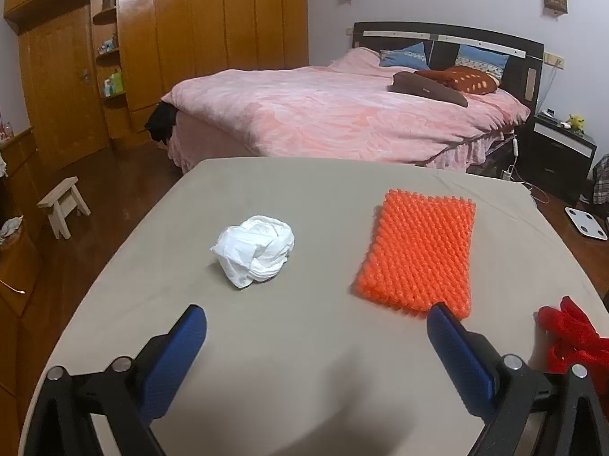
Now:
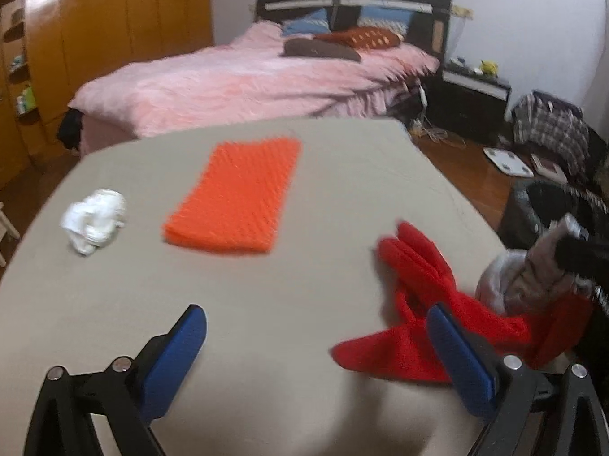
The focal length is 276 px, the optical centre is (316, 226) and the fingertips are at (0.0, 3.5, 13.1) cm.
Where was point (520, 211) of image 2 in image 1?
out of view
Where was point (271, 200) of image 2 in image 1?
[460, 266]
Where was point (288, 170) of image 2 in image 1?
[468, 235]
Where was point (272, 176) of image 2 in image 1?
[455, 239]
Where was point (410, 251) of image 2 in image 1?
[573, 320]
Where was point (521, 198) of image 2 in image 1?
out of view
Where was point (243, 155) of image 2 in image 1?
[421, 209]
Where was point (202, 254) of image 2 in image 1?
[397, 314]
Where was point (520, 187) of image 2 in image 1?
out of view
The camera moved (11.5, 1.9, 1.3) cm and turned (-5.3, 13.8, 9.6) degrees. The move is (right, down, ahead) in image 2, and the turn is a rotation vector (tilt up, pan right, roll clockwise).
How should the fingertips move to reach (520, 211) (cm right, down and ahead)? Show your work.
Match in image 1: out of view, so can't triangulate
Depth by eye ≈ 20.7 cm
Right of the camera ≈ 19.2 cm
Down from the camera ≈ -1.4 cm
From the fingertips = (right, down, depth) − fingertips = (19.2, -1.4, 20.7) − (0.0, 3.5, 13.1) = (19.2, -4.9, 7.6) cm
Between the fingers? no
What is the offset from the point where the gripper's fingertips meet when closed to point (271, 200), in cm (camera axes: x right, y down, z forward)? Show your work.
Match in image 1: (460, 266)
Lens distortion: too large to triangulate
Depth by eye ≈ 23.9 cm
Right of the camera = (x − centre x) × depth / focal length = (271 − 316) × 23.9 / 276 = -3.9 cm
Down from the camera = (y − centre y) × depth / focal length = (200 − 226) × 23.9 / 276 = -2.3 cm
From the fingertips = (right, down, depth) − fingertips = (-3.9, -2.3, 23.9) − (0.0, 3.5, 13.1) = (-3.9, -5.8, 10.8) cm
Between the fingers? no
